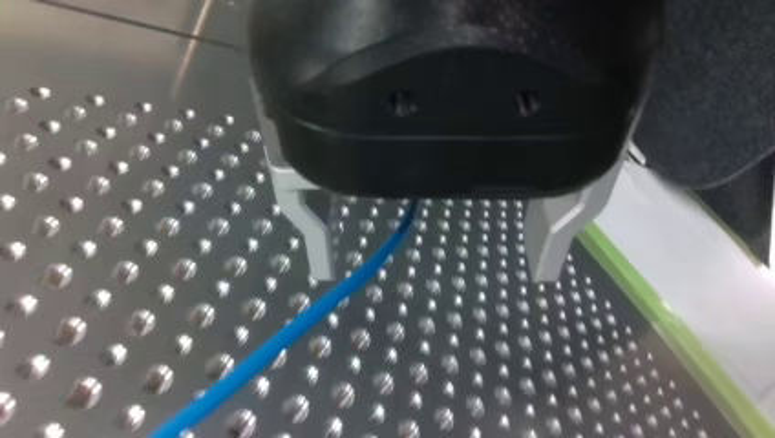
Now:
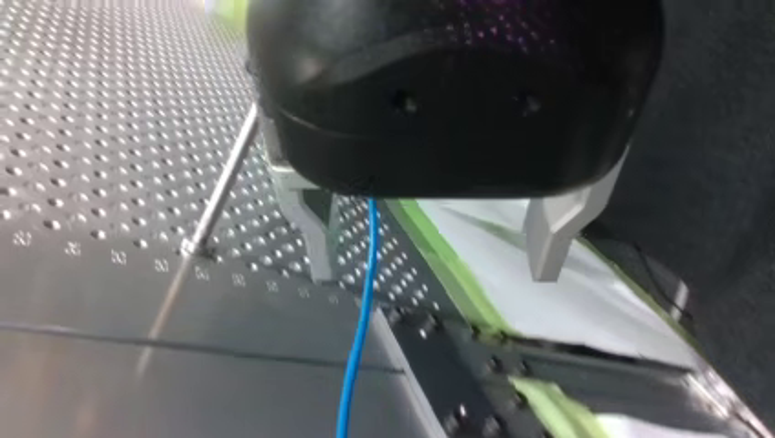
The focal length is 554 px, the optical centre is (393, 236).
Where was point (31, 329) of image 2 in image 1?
[142, 28]
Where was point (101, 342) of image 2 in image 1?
[188, 41]
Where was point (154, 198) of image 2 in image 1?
out of view
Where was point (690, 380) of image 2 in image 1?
hidden
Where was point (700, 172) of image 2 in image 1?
out of view
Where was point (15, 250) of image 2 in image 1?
out of view
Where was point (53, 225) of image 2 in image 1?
out of view
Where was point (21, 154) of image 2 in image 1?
out of view
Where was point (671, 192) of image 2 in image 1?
out of view
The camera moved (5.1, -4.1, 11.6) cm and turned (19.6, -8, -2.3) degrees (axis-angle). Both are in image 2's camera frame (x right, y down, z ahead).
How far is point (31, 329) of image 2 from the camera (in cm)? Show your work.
Same point in image 1: (142, 28)
Lens distortion: small
Without the rotation = (142, 28) rotated by (-19.6, 8, 2.3) degrees = (247, 224)
Shift in x = 247 - 31 = 216 px
Pixels from centre = 247 - 393 = -146 px
Depth = (focal length * move right - pixels from centre * move ahead) / shift = (554 * 5.1 - (-146) * 11.6) / 216 = (2825.4 - (-1693.6)) / 216 = 4519 / 216 = 20.9 cm
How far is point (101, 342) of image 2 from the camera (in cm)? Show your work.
Same point in image 1: (188, 41)
Lens distortion: small
Without the rotation = (188, 41) rotated by (-19.6, 8, 2.3) degrees = (285, 236)
Shift in x = 285 - 101 = 184 px
Pixels from centre = 285 - 393 = -108 px
Depth = (focal length * move right - pixels from centre * move ahead) / shift = (554 * 5.1 - (-108) * 11.6) / 184 = (2825.4 - (-1252.8)) / 184 = 4078.2 / 184 = 22.2 cm
